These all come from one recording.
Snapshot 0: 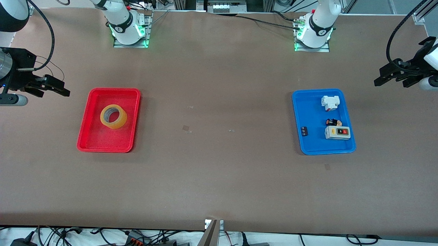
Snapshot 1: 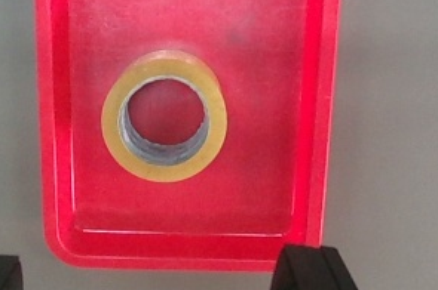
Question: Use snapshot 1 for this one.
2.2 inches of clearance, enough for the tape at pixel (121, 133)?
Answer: No

